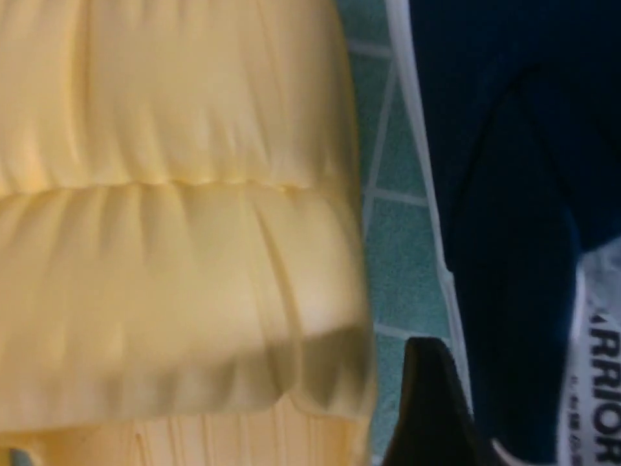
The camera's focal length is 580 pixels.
The range from the camera to the spot at 81,186 is 0.118 m.
For the spot at 403,58 versus the spot at 297,118, the deeper object is the spot at 403,58.
Relative to the camera, the spot at 58,383 sits at a depth of 0.108 m.
Relative to the camera, the spot at 4,124 sits at a depth of 0.120 m.
The spot at 42,102 appears at a camera distance of 0.119 m.
